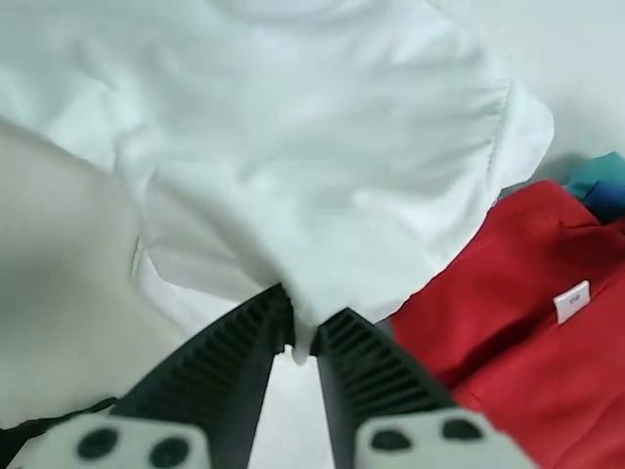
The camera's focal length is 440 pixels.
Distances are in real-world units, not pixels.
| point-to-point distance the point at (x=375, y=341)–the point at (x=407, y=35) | 6.2 inches |
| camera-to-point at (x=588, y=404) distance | 7.3 inches |
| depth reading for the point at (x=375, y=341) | 4.1 inches |
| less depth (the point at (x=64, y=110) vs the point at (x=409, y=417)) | the point at (x=409, y=417) |
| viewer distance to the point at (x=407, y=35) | 8.0 inches |
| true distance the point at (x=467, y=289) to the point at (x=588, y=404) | 2.7 inches |
